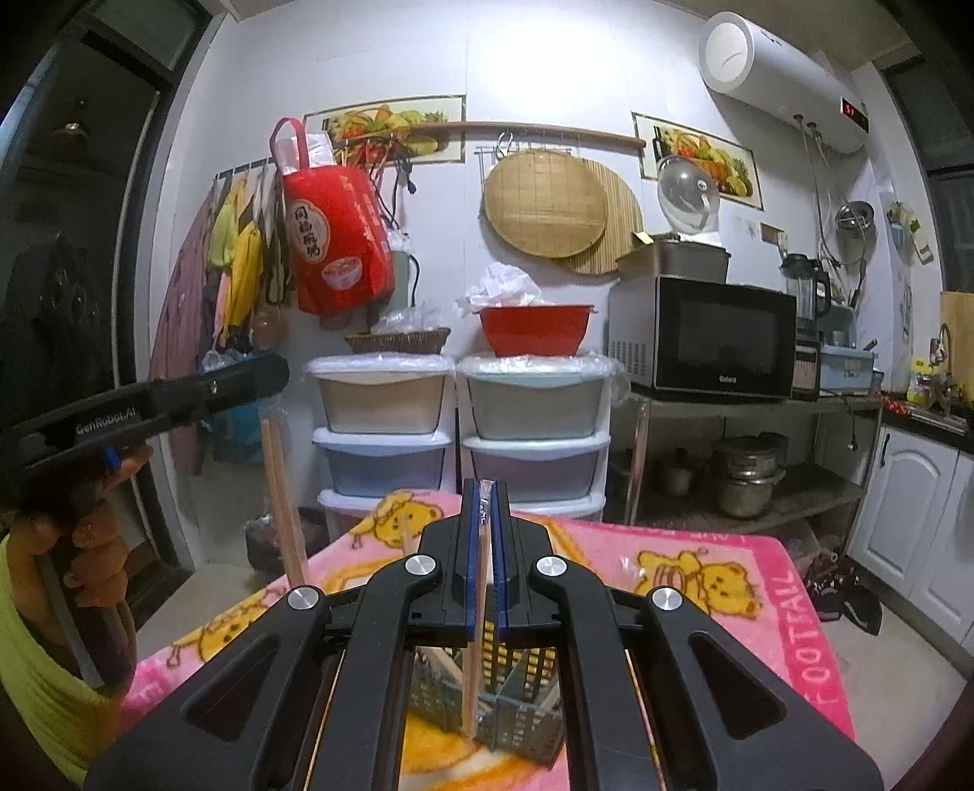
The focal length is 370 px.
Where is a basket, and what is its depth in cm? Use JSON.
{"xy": [424, 341], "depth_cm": 84.0}
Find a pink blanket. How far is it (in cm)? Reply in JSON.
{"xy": [746, 580], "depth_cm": 43.0}
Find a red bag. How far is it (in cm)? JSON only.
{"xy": [336, 232], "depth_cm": 80.0}
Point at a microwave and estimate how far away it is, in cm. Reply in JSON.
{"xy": [677, 333], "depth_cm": 74.6}
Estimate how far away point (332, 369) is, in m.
0.777
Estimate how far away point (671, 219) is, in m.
1.046
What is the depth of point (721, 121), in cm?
96.4
